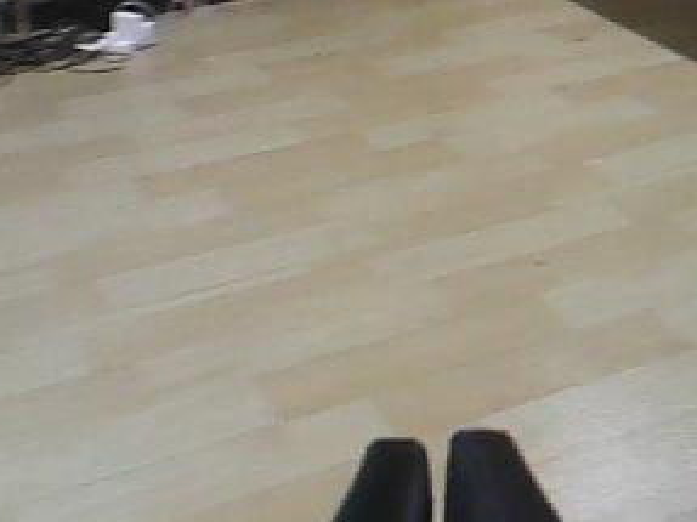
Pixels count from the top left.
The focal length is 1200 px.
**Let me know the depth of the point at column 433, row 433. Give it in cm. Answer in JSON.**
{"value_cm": 163.7}

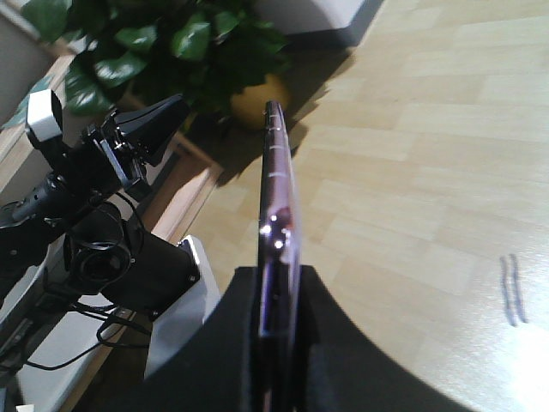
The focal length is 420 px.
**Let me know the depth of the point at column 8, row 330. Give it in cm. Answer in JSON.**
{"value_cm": 55.5}

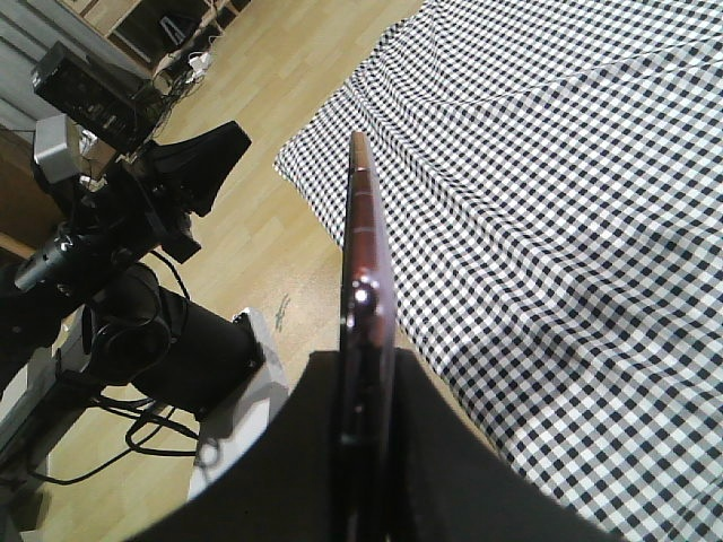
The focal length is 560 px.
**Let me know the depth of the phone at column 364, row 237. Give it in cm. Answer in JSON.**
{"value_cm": 11.3}

